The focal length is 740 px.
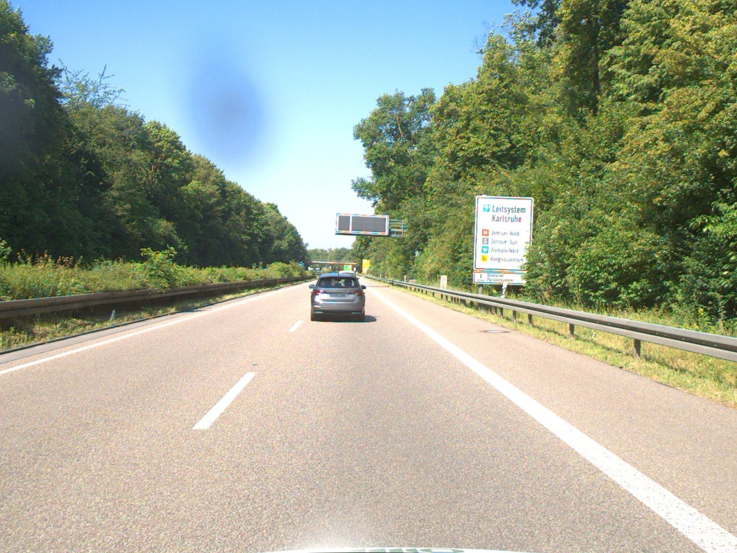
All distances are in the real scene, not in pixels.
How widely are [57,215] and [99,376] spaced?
5371 centimetres

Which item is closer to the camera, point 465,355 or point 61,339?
point 465,355

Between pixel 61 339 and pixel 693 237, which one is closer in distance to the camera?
pixel 61 339

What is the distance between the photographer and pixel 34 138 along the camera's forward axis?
206ft

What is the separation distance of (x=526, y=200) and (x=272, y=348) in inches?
761

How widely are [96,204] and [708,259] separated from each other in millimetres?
69769

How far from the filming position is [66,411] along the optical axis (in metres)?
7.89

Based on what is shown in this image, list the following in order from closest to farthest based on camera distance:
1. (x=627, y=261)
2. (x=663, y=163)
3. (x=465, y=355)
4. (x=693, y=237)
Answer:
(x=465, y=355) < (x=663, y=163) < (x=693, y=237) < (x=627, y=261)

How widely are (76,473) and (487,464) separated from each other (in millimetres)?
3177

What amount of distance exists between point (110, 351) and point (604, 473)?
33.7 ft

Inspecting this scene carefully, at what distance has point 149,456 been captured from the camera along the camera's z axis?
606cm

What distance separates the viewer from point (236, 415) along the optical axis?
778 cm

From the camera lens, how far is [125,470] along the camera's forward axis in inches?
224

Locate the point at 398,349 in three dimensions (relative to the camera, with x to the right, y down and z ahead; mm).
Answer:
(589, 1375, 14785)

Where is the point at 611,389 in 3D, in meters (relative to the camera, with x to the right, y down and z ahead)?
(3.31, 1.46, 10.16)

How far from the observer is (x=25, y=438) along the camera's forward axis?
265 inches

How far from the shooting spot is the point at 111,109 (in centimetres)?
7772

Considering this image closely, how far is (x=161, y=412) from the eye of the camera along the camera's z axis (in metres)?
7.93

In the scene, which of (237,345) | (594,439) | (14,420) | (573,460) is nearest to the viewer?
(573,460)

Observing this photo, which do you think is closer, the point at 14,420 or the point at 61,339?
the point at 14,420

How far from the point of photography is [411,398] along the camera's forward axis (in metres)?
9.00

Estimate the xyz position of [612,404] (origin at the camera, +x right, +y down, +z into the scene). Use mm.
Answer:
(2878, 1445, 8794)

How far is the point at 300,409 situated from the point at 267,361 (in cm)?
430
